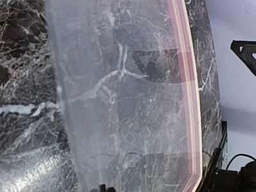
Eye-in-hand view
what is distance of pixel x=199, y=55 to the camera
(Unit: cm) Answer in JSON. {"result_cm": 40.1}
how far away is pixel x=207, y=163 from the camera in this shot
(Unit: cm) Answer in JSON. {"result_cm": 48.0}
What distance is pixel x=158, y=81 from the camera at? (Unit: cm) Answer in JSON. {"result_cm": 24.9}
